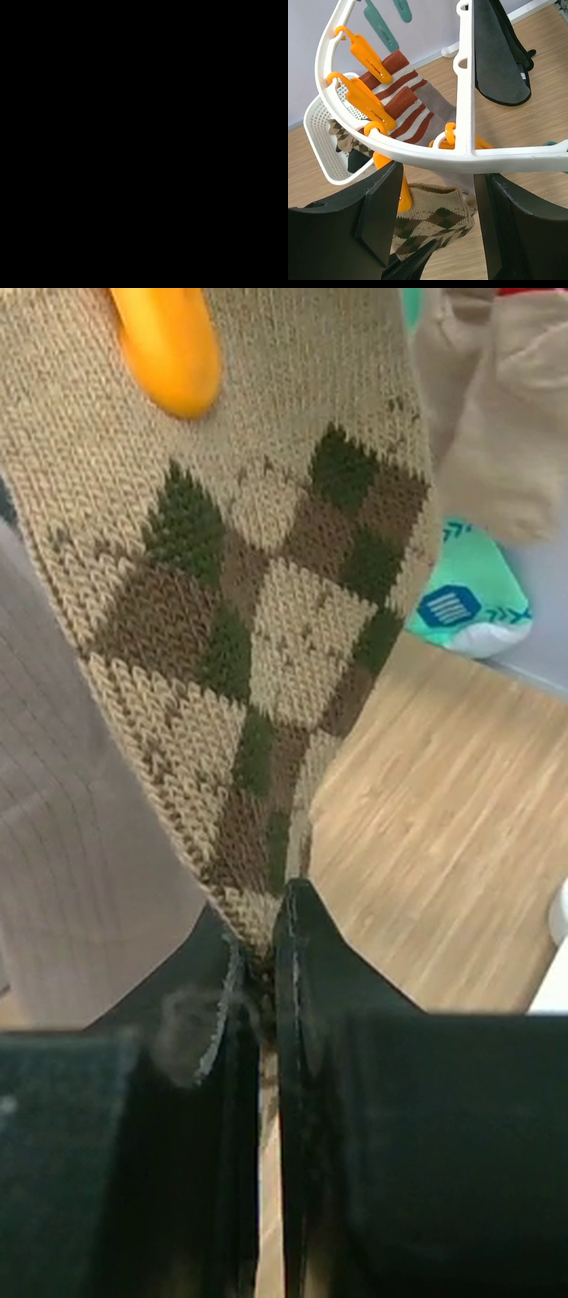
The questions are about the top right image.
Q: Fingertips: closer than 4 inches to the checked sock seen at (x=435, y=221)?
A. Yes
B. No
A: A
